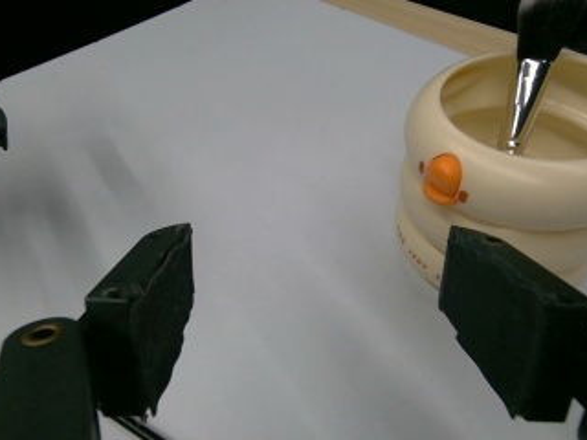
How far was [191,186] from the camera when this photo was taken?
12.11 inches

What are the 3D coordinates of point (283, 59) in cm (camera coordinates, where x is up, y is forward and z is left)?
(16.7, 41.4, 1.1)

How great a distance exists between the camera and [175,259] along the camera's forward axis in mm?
83

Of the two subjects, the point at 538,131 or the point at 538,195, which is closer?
the point at 538,195

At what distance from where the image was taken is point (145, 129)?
0.37 m

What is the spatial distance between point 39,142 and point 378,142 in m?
0.32

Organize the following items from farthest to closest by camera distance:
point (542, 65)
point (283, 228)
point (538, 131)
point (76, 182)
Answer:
point (76, 182) > point (283, 228) > point (538, 131) > point (542, 65)

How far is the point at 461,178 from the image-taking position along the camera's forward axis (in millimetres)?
158

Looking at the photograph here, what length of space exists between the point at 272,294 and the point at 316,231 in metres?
0.05

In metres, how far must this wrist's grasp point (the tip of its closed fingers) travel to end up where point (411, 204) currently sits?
0.10

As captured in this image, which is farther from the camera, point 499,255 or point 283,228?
point 283,228

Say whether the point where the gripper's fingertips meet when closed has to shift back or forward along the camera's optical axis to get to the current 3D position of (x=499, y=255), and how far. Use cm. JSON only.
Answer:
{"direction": "back", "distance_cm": 2.8}

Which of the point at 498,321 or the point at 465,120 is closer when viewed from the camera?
the point at 498,321

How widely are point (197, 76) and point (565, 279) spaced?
36.9 cm

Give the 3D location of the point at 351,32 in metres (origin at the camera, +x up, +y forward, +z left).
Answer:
(0.203, 0.433, -0.062)

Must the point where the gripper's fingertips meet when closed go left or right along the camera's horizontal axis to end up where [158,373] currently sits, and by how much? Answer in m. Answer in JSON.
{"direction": "left", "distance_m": 0.030}

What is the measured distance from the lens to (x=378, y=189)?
278 mm

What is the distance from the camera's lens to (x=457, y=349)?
20.3 cm

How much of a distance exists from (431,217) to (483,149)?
0.138ft

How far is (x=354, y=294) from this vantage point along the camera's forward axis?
0.755 feet

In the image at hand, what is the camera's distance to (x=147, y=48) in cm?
47.5

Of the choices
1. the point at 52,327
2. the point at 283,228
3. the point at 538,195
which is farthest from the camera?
the point at 283,228

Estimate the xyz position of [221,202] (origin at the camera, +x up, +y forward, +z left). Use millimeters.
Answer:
(13, 291, 54)

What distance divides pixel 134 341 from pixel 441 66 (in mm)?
378

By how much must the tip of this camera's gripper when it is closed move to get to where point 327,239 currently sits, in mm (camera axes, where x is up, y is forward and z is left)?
(-4, 145, -17)

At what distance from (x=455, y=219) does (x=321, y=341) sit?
0.309 feet

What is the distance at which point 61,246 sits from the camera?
28.6cm
